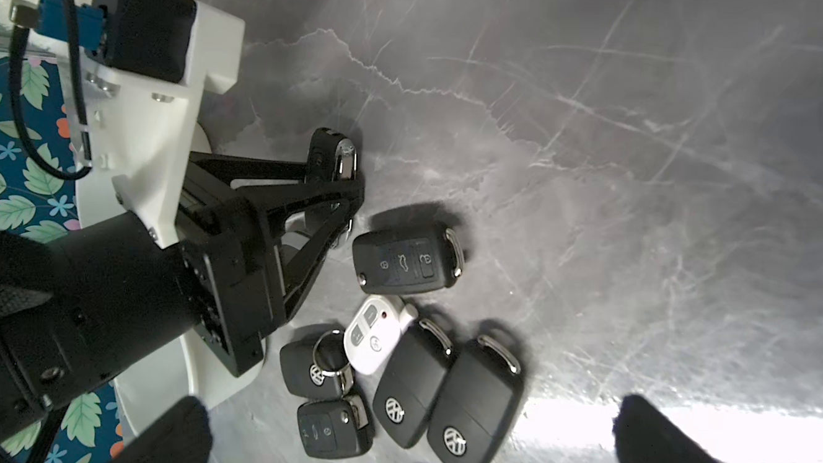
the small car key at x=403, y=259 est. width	32 millimetres
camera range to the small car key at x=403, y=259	213 millimetres
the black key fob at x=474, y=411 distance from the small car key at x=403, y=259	73 millimetres
